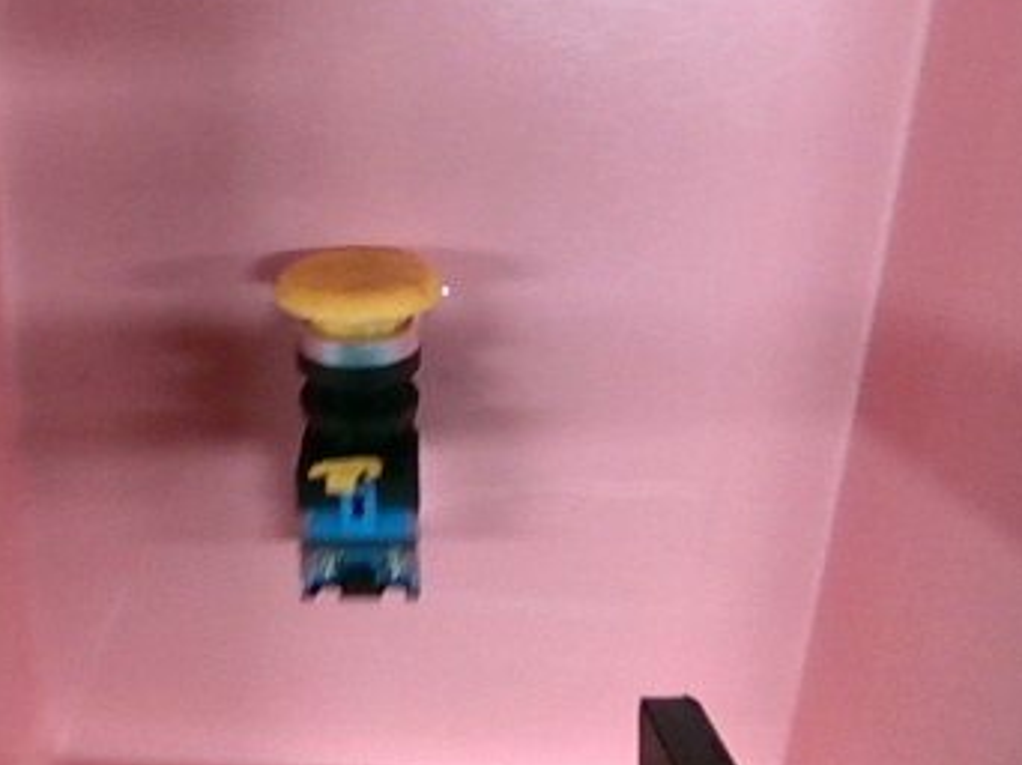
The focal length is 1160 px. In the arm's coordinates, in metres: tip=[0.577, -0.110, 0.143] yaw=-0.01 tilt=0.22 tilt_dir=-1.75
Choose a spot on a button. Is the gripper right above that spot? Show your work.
Button: at (357, 434)
Spot straight below the gripper: (343, 406)
Error right in the image ≈ 0.003 m
Error up in the image ≈ -0.008 m
Image right, in the arm's axes = (cos(yaw), sin(yaw)) = (cos(-0.01), sin(-0.01)) = (1.000, -0.010)
Image up, in the arm's axes = (-sin(yaw), cos(yaw)) = (0.010, 1.000)
Move = error right * image right + error up * image up = 0.003 * (1.000, -0.010) + (-0.008) * (0.010, 1.000) = (0.003, -0.008) m
Target = tip + move = (0.577, -0.110) + (0.003, -0.008) = (0.580, -0.118) m
Distance to move = sqrt(0.003^2 + (-0.008)^2) = 0.009 m
Lined up (within 0.02 m)? 0.009 < 0.02, so yes
